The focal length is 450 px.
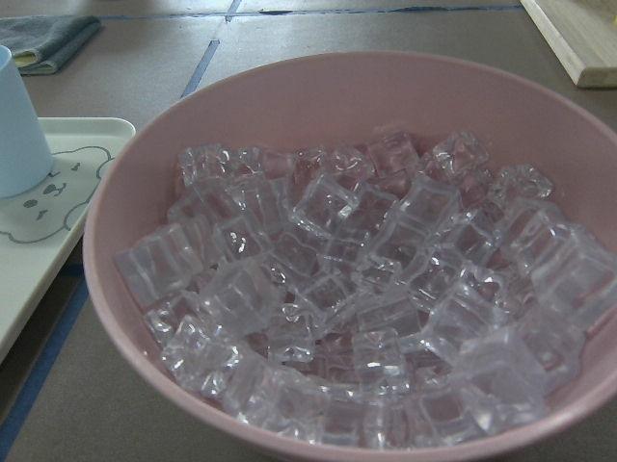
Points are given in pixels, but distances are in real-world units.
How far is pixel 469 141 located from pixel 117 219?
16.7 centimetres

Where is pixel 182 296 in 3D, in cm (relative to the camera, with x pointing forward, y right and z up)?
(17.0, -4.8, -2.4)

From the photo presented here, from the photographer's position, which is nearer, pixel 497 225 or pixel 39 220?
pixel 497 225

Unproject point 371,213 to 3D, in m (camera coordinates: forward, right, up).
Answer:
(0.217, 0.030, 0.010)

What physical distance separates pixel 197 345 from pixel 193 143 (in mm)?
105

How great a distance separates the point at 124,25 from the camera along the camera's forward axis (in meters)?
0.540

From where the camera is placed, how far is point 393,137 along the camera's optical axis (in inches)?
9.54

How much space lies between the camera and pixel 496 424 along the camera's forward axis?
126 mm

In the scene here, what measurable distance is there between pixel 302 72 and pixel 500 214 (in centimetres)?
12.3

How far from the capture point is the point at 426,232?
0.208 meters

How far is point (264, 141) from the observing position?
0.244 metres

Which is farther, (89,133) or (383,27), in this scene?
(383,27)

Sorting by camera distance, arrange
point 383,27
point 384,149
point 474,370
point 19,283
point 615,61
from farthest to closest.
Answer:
point 383,27, point 615,61, point 19,283, point 384,149, point 474,370

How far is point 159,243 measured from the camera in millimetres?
177

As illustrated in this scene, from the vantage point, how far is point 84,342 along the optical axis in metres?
0.238

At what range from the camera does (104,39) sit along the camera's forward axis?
51.3 cm

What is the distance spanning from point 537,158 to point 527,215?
3.1 cm

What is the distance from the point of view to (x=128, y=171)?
183 mm

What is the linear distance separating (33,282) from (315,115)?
19.4 cm

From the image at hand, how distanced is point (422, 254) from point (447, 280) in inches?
0.63

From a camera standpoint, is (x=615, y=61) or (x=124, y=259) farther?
(x=615, y=61)

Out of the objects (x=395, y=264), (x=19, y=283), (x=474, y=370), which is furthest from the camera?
(x=19, y=283)

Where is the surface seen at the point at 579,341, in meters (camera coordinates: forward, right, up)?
(0.143, 0.087, -0.034)
